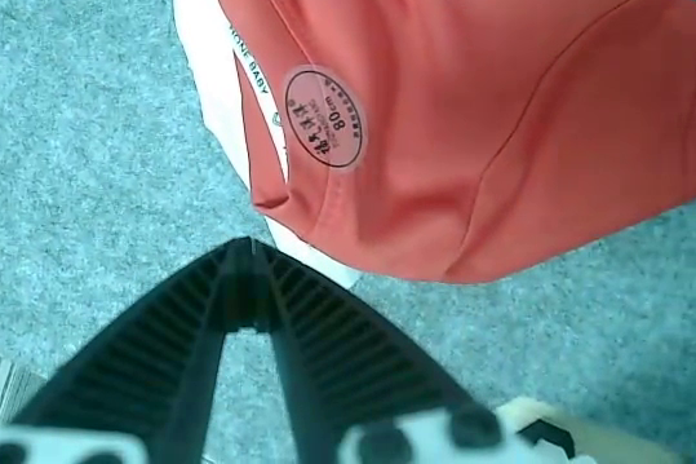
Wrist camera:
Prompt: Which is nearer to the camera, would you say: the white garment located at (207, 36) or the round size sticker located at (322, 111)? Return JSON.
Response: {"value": "round size sticker"}

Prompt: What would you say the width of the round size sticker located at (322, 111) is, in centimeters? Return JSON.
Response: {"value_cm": 2.2}

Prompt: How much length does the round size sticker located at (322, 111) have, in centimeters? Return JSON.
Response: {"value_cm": 3.5}

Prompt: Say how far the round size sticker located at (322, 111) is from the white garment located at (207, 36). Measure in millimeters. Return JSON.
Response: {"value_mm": 63}

